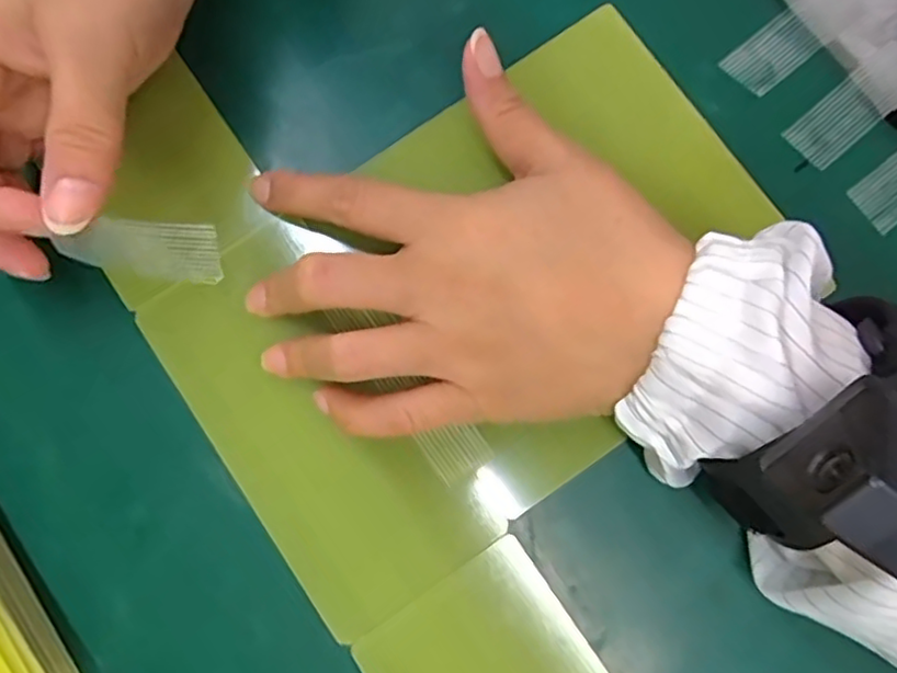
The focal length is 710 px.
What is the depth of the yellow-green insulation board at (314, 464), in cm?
24.6
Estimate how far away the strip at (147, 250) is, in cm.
22.1
